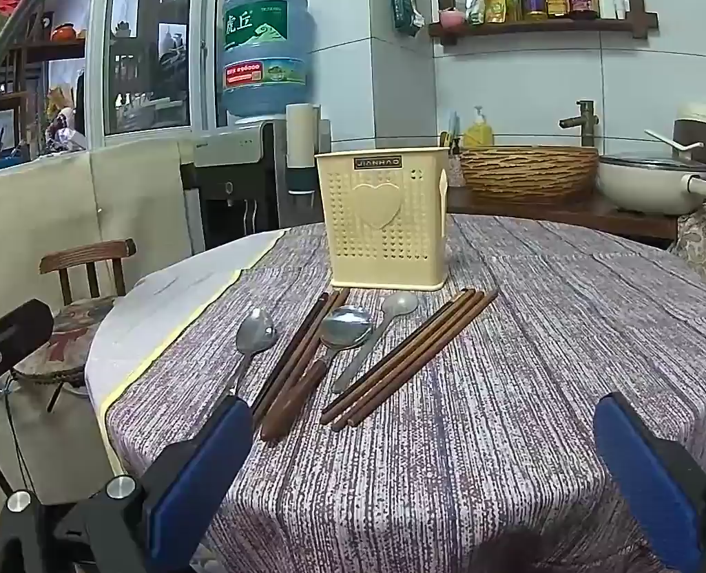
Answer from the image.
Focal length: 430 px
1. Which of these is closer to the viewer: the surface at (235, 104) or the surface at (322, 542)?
The surface at (322, 542)
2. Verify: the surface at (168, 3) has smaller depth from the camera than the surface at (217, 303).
No
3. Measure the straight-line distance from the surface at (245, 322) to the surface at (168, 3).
Approximately 129.0 cm
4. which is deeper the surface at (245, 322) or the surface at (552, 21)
The surface at (552, 21)
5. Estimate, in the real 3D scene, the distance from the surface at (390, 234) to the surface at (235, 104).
Approximately 87.5 cm
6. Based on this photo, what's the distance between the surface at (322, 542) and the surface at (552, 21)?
Approximately 136.4 cm
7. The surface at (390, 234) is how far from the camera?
Approximately 45.4 cm
